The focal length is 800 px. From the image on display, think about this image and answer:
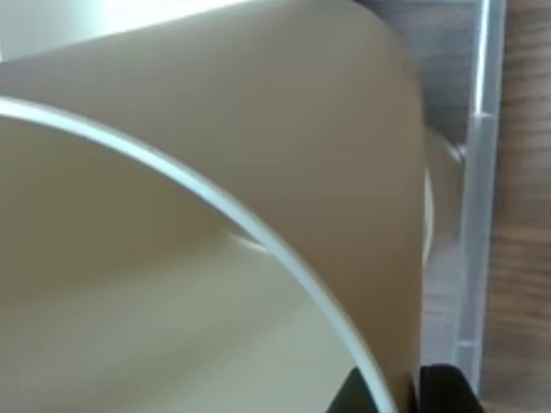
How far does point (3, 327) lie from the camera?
143mm

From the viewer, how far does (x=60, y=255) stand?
5.98 inches

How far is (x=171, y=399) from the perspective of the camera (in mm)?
155

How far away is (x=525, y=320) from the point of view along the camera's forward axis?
0.402 meters

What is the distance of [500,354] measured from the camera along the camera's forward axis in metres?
0.408

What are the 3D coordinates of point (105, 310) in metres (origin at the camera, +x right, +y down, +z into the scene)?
(-0.031, 0.019, 0.159)

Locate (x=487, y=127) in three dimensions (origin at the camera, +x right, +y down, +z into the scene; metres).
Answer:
(0.075, -0.028, 0.273)

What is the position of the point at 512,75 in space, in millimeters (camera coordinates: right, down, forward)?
(122, -67, 396)

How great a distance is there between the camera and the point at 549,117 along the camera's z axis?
39.0cm

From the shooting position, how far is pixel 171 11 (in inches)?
16.65

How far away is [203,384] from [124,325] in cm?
1.9

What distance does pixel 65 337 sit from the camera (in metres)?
0.151

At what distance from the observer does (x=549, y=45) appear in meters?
0.387
